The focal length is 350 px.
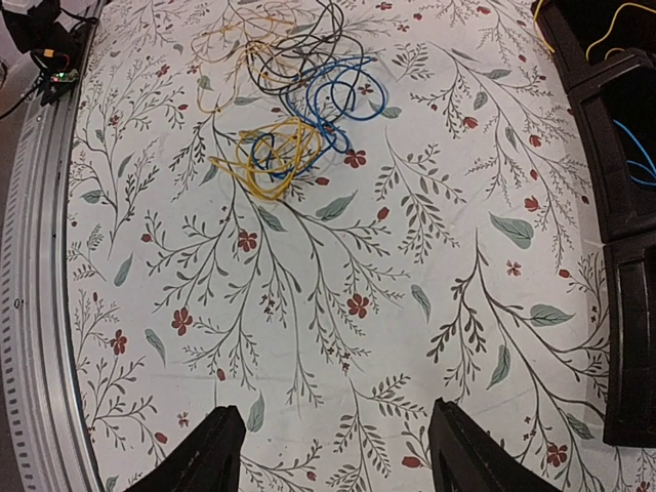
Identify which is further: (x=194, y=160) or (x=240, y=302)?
(x=194, y=160)

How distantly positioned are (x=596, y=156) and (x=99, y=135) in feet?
1.479

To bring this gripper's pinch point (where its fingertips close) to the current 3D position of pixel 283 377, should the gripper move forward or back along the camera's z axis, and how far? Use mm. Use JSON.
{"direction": "forward", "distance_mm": 110}

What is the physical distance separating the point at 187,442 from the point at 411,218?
188mm

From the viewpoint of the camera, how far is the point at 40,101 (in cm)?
37.6

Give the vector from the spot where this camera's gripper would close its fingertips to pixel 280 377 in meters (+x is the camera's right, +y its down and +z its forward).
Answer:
(-0.032, 0.030, 0.110)

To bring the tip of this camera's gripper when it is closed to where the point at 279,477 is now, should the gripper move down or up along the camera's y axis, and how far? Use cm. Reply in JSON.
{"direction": "down", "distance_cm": 9.2}

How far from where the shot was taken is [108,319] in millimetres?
237

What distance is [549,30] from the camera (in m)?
0.222

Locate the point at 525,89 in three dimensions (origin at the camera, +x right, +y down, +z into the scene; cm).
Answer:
(16.5, -13.0, 24.3)

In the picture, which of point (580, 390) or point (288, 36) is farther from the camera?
point (288, 36)

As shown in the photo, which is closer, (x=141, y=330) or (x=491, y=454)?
(x=491, y=454)

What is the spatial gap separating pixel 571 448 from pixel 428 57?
12.53 inches

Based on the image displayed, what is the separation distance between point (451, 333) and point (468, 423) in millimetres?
126

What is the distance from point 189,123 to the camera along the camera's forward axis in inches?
11.32

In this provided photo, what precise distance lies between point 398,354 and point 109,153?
0.323 m

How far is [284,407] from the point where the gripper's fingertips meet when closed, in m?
0.118

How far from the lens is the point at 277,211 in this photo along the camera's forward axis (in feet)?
0.791

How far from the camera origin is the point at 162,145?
285 millimetres

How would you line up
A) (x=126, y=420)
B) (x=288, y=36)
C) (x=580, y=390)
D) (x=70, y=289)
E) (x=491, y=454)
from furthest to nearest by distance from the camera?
(x=288, y=36), (x=70, y=289), (x=126, y=420), (x=580, y=390), (x=491, y=454)

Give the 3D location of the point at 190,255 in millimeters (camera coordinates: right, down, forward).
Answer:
(-102, 9, 242)

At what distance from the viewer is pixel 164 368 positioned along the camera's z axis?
0.217 m

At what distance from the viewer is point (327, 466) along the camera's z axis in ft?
0.594

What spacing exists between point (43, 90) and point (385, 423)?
624 millimetres

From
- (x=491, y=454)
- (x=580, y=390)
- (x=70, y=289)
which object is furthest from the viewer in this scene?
(x=70, y=289)

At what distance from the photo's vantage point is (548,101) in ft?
0.774

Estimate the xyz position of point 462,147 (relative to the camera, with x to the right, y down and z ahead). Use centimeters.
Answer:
(9.7, -7.0, 23.5)
